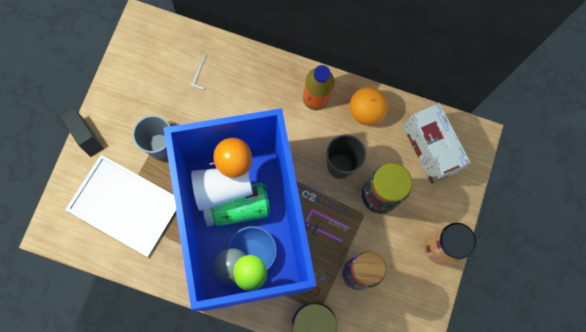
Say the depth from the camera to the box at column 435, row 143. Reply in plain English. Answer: Close to 4.1 ft.
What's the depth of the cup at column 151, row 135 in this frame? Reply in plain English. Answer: The camera is 4.3 ft from the cup at column 151, row 135.
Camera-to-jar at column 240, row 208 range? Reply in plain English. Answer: The depth is 4.0 ft.
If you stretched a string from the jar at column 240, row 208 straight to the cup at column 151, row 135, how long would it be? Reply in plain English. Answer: Roughly 0.8 ft in a straight line.
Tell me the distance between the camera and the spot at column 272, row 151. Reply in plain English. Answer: That's 4.3 ft.
